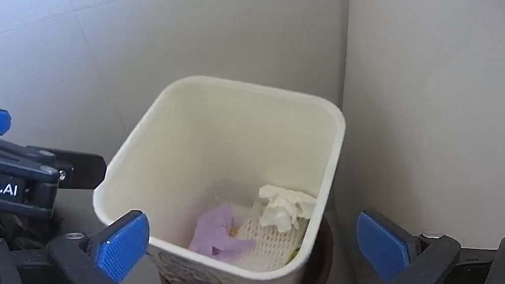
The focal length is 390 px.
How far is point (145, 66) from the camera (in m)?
0.503
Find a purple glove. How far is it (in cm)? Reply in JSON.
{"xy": [217, 231], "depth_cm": 50.4}
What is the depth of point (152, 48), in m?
0.486
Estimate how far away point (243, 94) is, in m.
0.452
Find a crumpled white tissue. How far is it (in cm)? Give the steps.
Position in the image: (283, 206)
Edge pixels: (279, 233), (289, 189)
Size in the image = √((289 - 279)² + (233 - 189)²) = 45 px
Actual size ≈ 6.0 cm
Distance = focal length × actual size / size in the image = 390 × 6.0 / 45 = 52.0 cm
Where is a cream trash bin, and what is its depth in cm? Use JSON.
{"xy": [130, 164], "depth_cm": 38.0}
